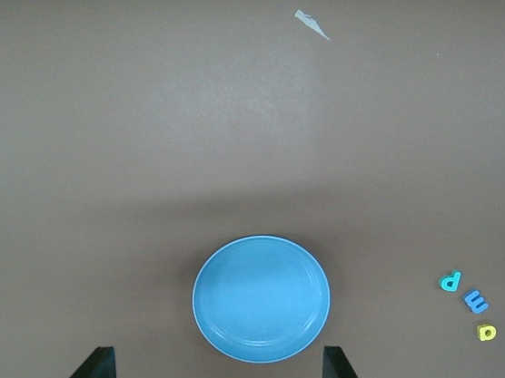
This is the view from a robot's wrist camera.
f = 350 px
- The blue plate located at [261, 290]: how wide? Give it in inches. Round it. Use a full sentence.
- Side to side, the width of the blue plate located at [261, 290] is about 8 inches.
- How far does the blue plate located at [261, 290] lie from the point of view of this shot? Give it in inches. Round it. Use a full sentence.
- In this image, the depth of the blue plate located at [261, 290] is roughly 21 inches.
